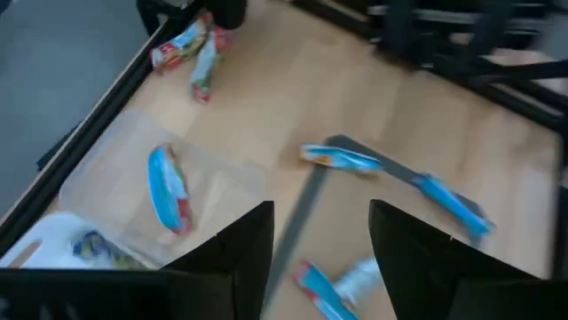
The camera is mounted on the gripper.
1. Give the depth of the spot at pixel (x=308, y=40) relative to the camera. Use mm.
538 millimeters.
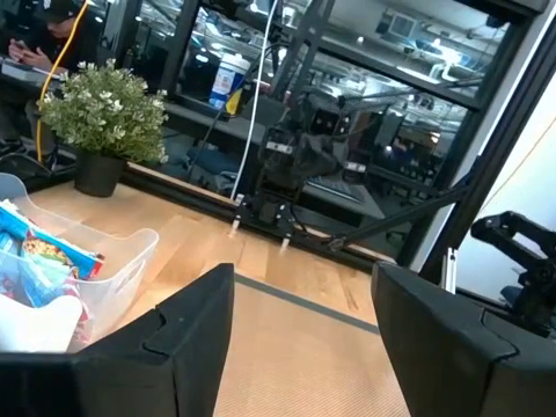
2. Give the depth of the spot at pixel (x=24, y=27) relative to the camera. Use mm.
2348 millimeters.
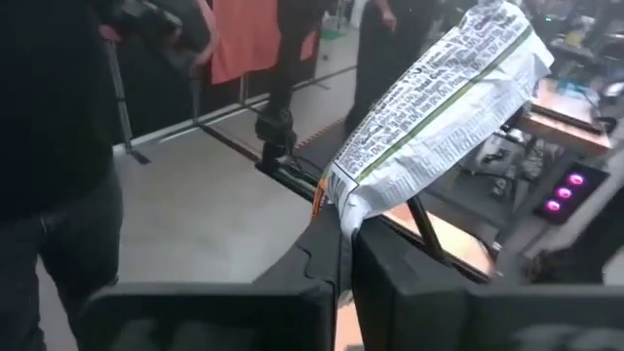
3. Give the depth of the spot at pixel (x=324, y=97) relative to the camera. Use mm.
3513 millimeters.
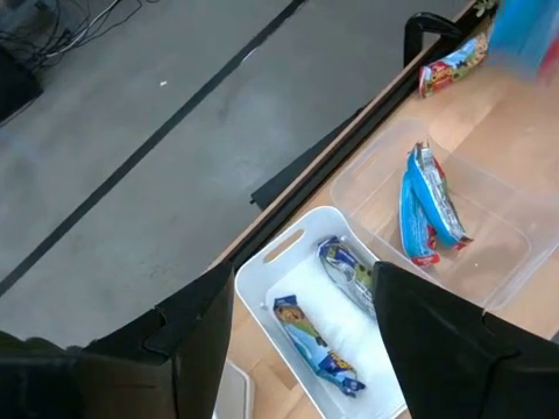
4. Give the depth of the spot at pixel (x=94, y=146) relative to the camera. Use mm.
1991 millimeters.
